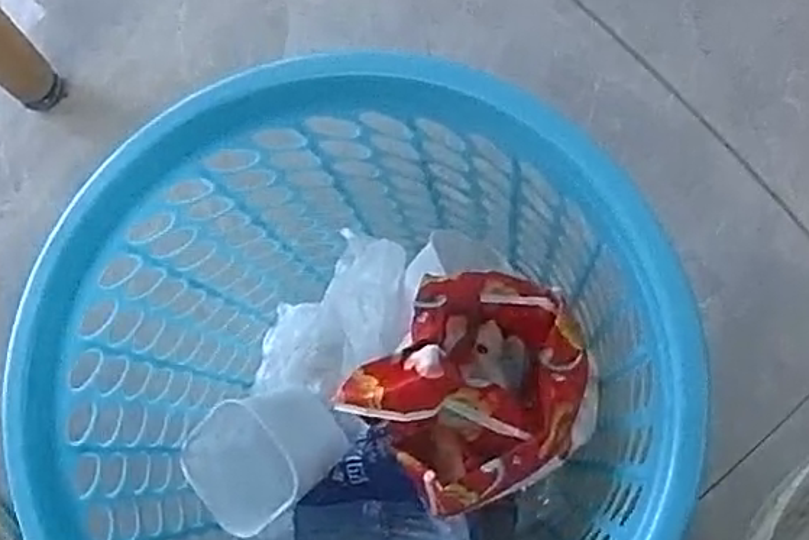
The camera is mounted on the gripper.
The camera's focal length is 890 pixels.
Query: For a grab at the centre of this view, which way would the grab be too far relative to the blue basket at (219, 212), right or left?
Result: right
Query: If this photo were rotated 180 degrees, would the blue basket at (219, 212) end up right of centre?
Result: yes
